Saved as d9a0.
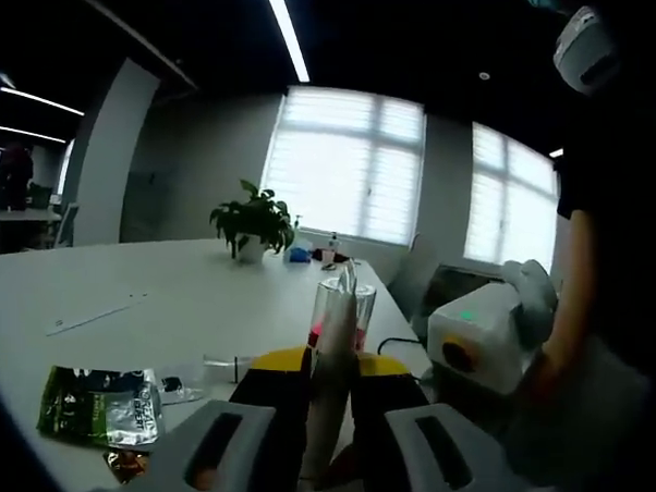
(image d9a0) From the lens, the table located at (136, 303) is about 0.3 m away.
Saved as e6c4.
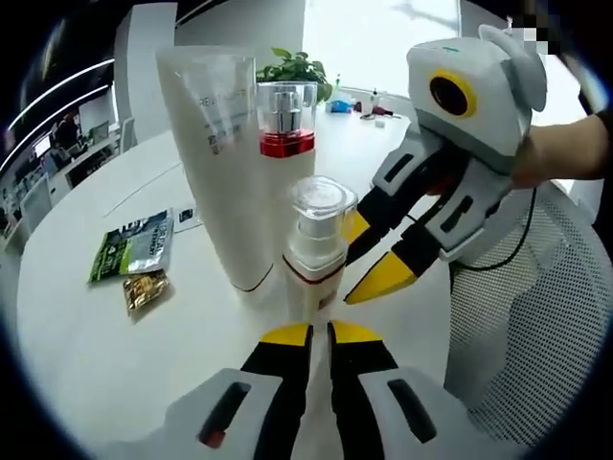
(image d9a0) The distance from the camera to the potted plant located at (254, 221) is 0.9 m.
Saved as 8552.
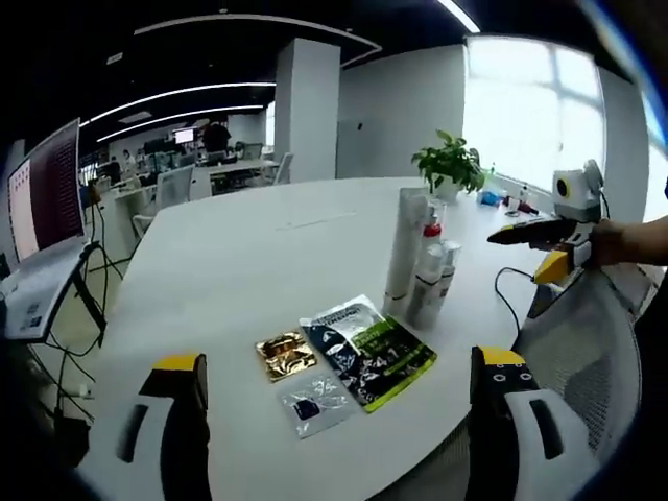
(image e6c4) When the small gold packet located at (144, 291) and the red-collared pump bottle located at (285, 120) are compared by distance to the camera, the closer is the red-collared pump bottle.
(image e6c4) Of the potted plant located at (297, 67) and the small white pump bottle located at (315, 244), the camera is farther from the potted plant.
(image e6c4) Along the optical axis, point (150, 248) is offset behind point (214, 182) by 0.1 m.
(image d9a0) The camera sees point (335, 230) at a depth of 2.5 m.
